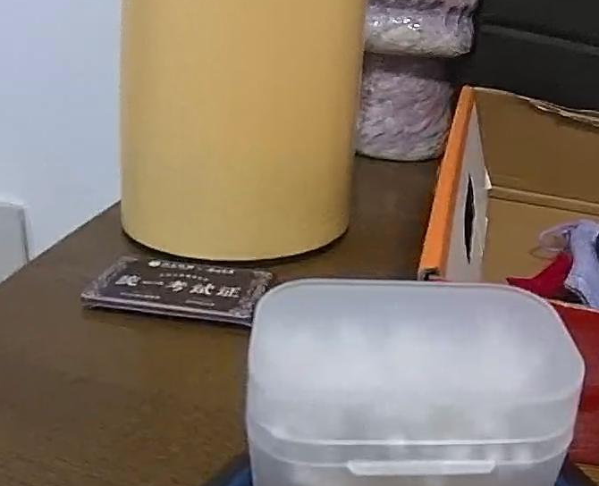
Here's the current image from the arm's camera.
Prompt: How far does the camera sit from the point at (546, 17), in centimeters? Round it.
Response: 48 centimeters

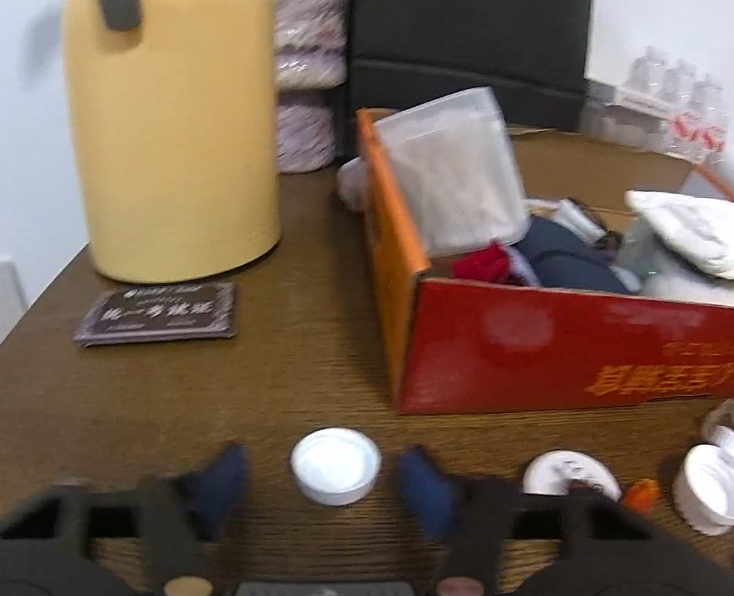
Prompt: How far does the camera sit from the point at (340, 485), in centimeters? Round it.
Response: 15 centimeters

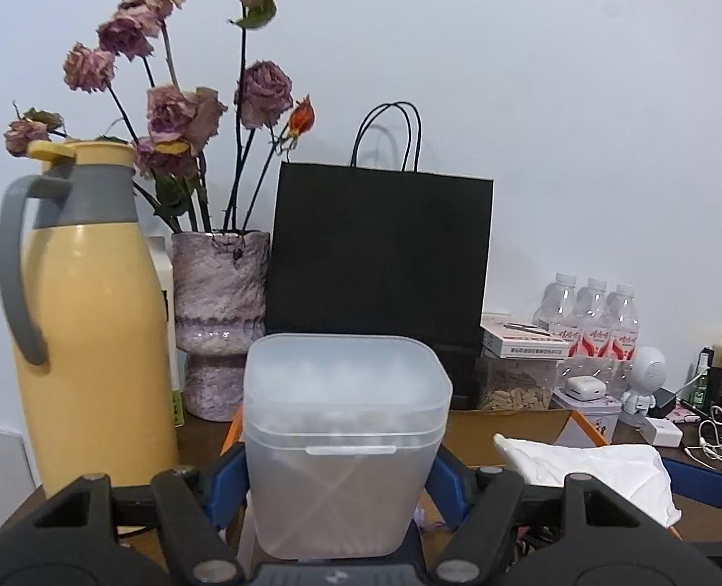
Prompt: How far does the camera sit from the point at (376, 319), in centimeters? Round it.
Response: 48 centimeters

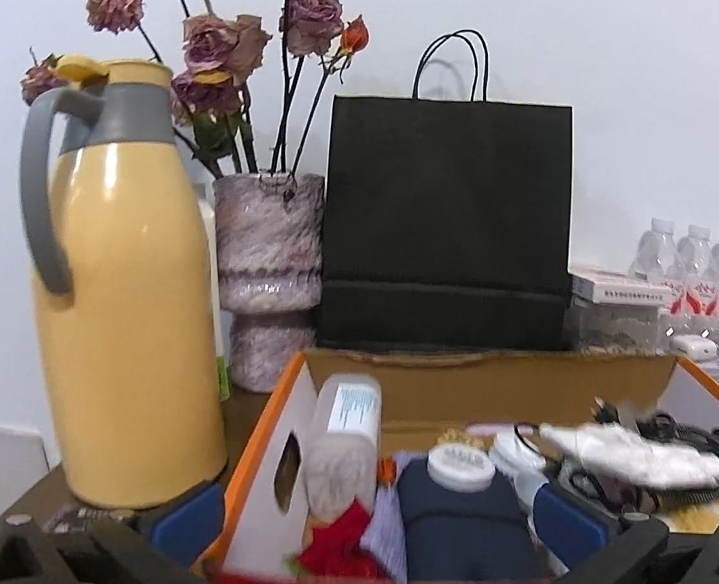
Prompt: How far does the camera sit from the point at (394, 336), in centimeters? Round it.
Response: 49 centimeters

